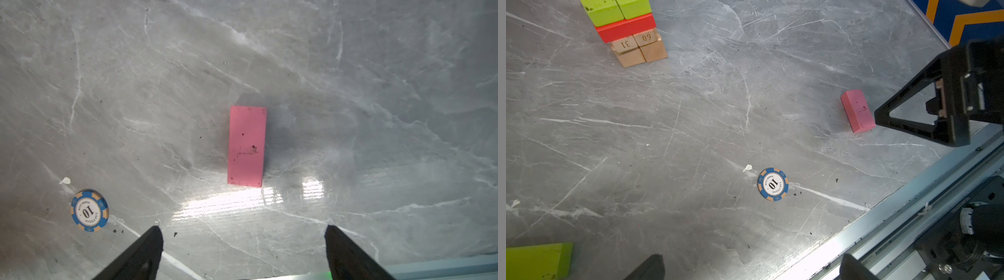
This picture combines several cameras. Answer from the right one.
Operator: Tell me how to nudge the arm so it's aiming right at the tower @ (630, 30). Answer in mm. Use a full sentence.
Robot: To face the tower @ (630, 30) head-on, the hand should translate 137 millimeters to the left and 117 millimeters up.
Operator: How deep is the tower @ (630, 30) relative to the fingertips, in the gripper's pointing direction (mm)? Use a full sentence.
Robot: Only counting the approach direction, the tower @ (630, 30) is forward of the fingertip plane by 191 millimeters.
